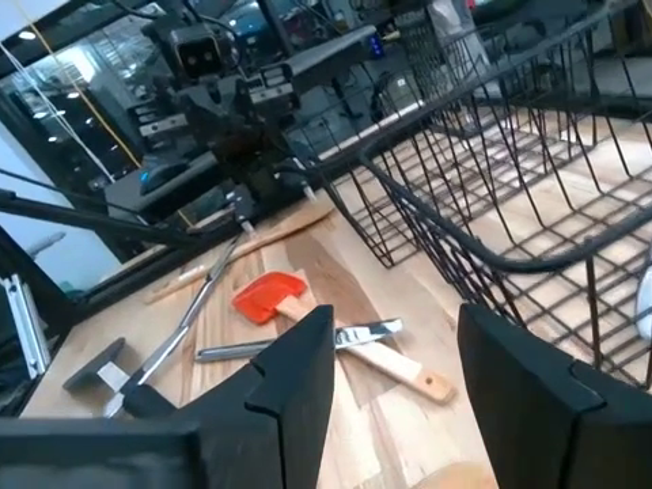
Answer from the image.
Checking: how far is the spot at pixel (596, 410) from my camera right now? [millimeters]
roughly 55 mm
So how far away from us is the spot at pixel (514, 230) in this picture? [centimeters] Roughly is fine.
roughly 37 cm
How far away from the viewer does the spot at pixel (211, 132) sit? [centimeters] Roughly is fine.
roughly 49 cm
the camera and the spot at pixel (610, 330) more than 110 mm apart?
yes
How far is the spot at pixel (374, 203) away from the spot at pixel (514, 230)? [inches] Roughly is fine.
roughly 9 in
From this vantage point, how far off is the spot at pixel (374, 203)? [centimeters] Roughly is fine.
roughly 56 cm
